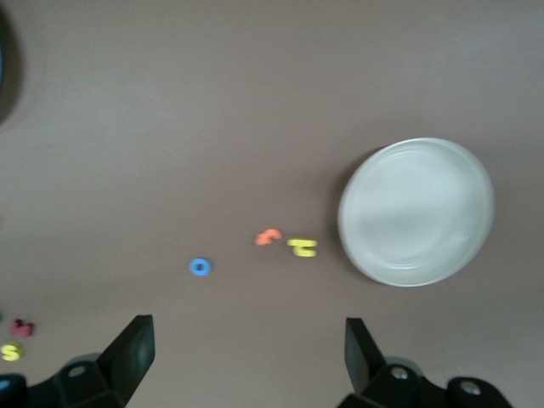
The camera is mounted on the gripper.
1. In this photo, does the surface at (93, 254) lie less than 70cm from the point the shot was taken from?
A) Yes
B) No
A
